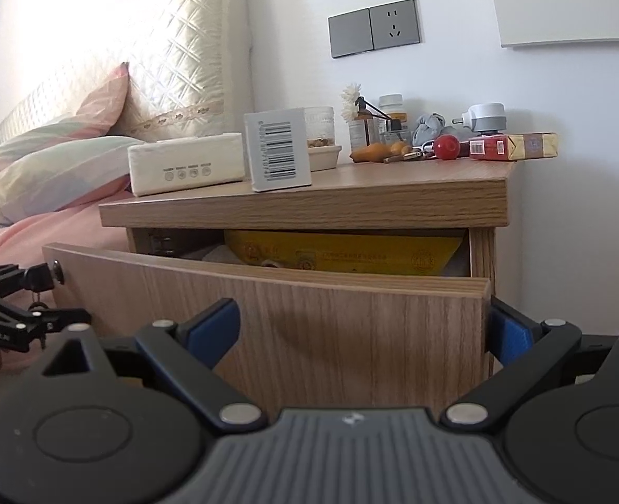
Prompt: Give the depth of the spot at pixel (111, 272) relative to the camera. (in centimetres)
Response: It's 22 centimetres away.

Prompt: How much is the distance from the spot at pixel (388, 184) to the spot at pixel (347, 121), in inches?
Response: Estimated: 19 inches.

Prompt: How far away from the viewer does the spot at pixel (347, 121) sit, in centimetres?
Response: I'd estimate 64 centimetres.

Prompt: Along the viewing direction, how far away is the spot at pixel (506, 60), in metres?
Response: It's about 0.52 metres away.

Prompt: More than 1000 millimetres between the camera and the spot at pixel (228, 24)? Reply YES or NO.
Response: NO

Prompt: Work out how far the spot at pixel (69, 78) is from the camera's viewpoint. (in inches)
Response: I'd estimate 39 inches.

